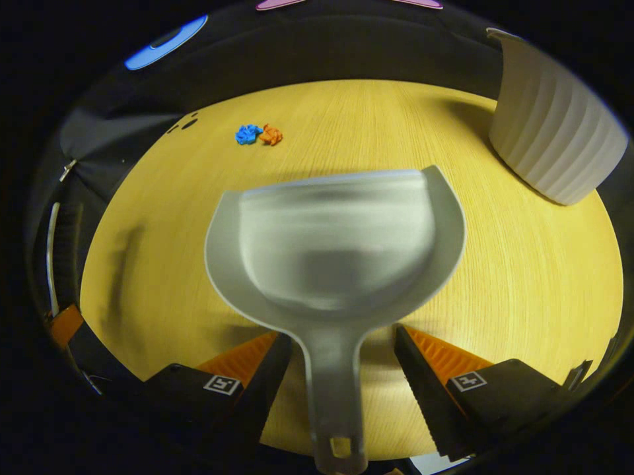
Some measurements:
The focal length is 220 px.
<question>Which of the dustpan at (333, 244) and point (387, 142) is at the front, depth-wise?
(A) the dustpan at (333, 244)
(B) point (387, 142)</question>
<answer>A</answer>
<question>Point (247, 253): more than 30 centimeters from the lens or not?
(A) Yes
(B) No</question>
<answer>B</answer>
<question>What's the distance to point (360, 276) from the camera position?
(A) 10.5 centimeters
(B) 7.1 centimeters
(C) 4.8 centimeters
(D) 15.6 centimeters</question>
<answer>D</answer>
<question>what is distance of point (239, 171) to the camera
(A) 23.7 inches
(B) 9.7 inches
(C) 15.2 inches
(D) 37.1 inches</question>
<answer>B</answer>
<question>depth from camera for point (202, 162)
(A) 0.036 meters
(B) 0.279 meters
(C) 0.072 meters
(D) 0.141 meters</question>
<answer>B</answer>
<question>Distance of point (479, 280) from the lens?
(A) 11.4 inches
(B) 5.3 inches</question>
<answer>B</answer>
